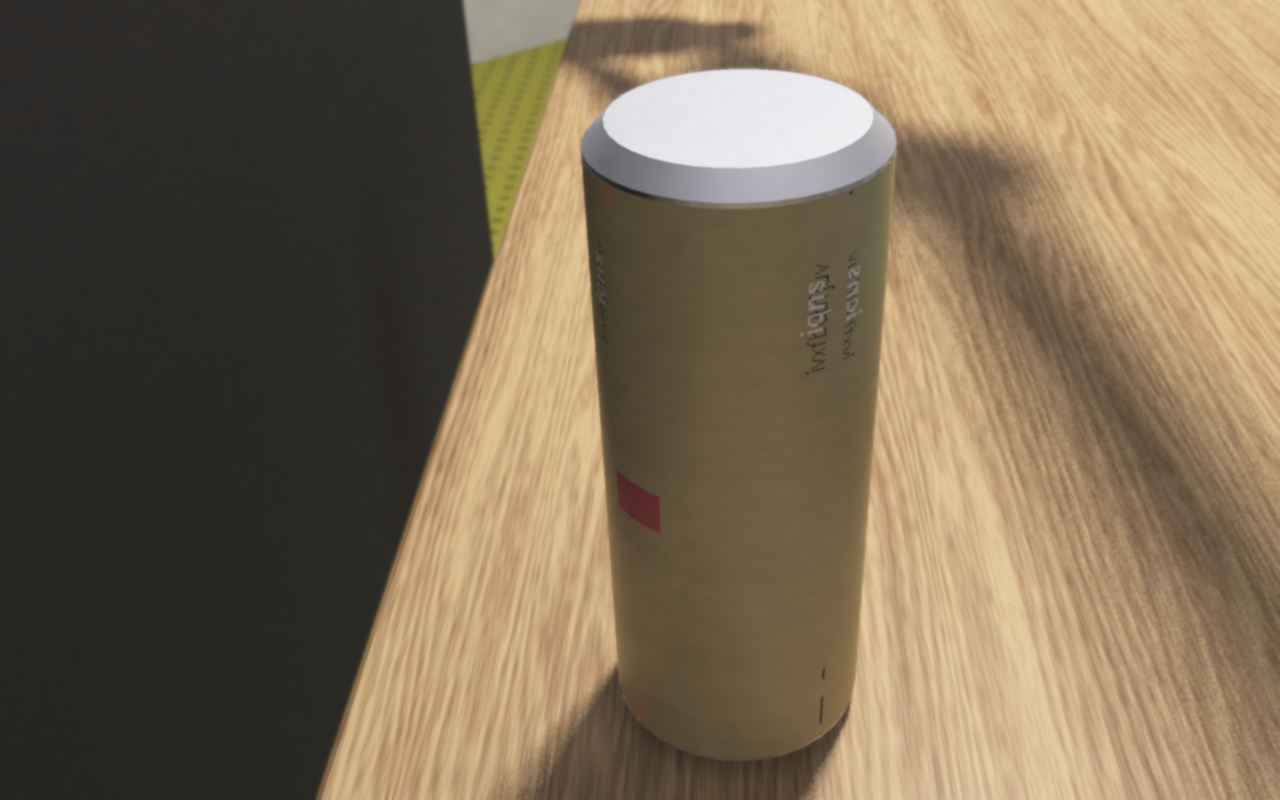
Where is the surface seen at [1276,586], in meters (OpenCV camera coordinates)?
(0.154, 0.045, 0.300)

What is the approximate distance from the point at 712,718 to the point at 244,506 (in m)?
0.341

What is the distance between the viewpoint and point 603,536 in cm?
32.6

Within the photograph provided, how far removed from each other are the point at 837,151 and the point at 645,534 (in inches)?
3.20

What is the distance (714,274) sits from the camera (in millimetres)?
195

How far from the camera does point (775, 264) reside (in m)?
0.194

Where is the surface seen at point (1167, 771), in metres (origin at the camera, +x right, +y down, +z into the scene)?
(0.109, 0.077, 0.256)

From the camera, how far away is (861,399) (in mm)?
220

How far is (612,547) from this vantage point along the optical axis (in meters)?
0.250

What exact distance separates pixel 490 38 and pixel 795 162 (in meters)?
2.640

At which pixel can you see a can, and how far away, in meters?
(738, 395), 0.207 meters

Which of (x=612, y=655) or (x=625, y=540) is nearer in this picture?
(x=625, y=540)

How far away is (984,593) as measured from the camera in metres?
0.302

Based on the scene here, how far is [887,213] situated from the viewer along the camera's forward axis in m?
0.206

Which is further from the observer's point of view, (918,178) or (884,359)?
(918,178)

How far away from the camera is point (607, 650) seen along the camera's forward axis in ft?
0.955

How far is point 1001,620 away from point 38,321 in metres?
0.291

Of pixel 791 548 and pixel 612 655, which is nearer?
pixel 791 548
